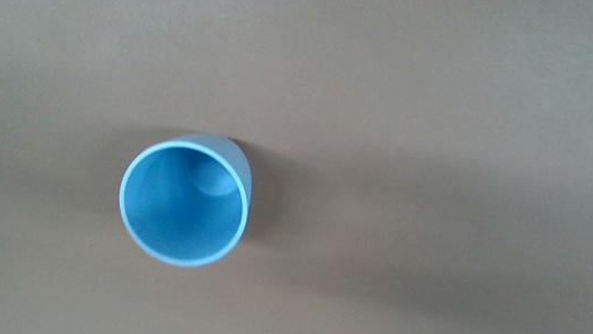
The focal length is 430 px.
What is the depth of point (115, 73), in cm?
34.1
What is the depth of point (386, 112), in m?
0.339
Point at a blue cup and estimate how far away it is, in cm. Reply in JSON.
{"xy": [185, 193], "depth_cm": 34.8}
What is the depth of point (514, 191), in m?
0.352
